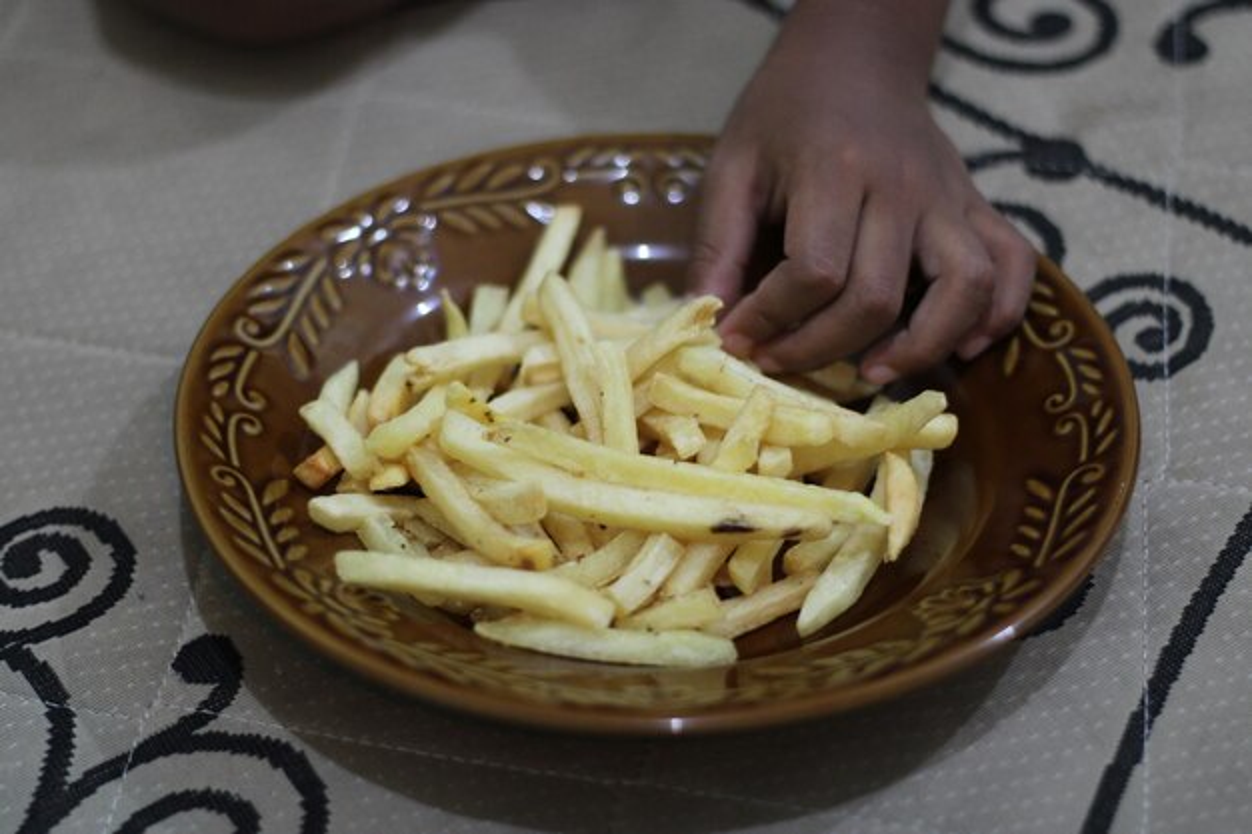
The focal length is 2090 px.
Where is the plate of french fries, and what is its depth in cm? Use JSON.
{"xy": [625, 465], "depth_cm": 46.5}
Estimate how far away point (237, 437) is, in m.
0.502
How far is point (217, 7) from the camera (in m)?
0.670
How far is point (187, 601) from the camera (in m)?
0.504
